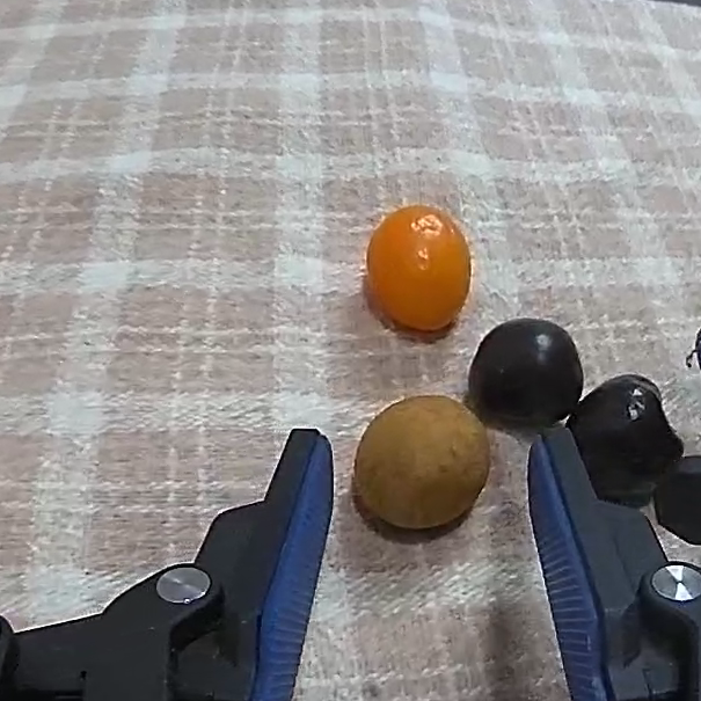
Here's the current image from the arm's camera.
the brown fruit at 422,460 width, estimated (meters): 0.025
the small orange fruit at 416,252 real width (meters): 0.024
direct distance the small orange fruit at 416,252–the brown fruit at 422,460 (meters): 0.051
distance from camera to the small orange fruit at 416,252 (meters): 0.159
